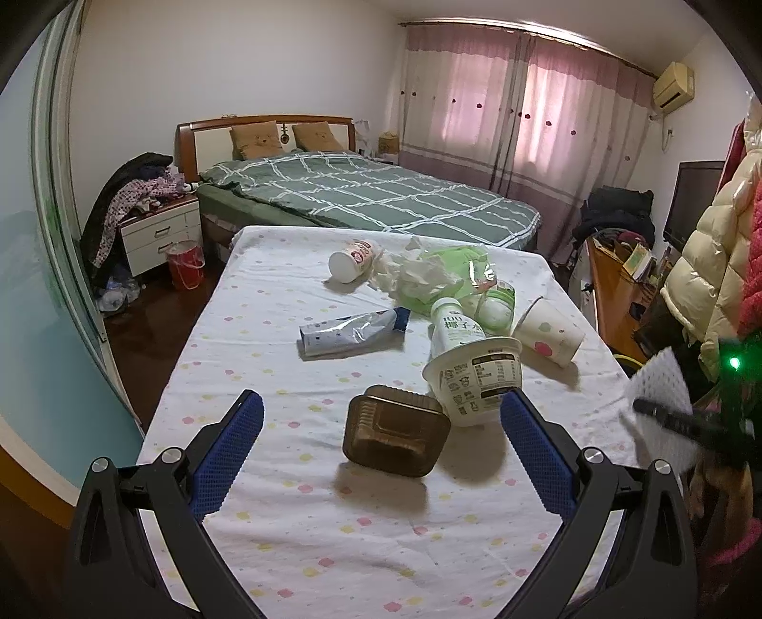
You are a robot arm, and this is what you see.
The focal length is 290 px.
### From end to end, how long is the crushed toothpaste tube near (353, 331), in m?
around 0.121 meters

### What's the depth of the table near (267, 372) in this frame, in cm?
around 27.2 centimeters

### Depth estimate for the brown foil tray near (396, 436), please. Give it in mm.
around 185 millimeters

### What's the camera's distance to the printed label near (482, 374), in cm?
around 21.0 centimeters

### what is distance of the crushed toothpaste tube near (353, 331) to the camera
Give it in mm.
around 312 millimeters

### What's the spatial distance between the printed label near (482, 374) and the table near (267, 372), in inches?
around 7.8 inches

